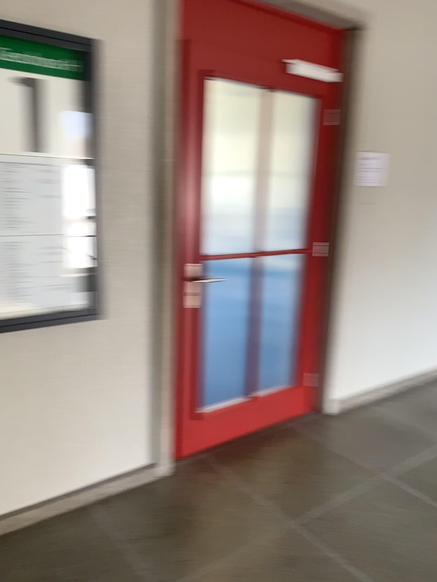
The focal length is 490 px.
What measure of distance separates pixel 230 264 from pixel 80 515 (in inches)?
56.3

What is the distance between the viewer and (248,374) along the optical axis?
296 cm

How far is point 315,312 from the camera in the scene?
319 cm

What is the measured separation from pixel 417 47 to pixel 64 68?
7.50 feet

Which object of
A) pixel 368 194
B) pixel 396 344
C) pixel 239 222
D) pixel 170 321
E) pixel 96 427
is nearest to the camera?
pixel 96 427

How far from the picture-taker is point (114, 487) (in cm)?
238

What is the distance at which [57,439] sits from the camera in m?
2.20

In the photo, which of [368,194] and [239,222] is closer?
[239,222]

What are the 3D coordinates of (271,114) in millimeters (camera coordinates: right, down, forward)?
(292, -966, 2690)

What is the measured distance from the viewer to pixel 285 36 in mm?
2670

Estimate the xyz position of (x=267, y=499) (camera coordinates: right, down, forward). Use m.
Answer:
(0.23, 1.00, 2.37)

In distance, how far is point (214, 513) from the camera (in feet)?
7.39

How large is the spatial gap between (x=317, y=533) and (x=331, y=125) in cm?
222

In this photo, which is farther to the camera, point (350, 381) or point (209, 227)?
point (350, 381)

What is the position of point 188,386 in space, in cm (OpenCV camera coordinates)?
(-16, 51, 265)

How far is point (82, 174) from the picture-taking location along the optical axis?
2021 mm

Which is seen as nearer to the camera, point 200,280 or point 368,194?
point 200,280

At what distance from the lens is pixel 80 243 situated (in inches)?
81.7

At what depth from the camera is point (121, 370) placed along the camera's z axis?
7.70 ft

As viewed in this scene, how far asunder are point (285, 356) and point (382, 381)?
105cm

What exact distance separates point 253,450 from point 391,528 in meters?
0.85

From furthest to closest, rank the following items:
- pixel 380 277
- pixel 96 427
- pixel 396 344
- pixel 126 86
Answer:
pixel 396 344
pixel 380 277
pixel 96 427
pixel 126 86

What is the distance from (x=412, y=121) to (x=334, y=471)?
225 cm
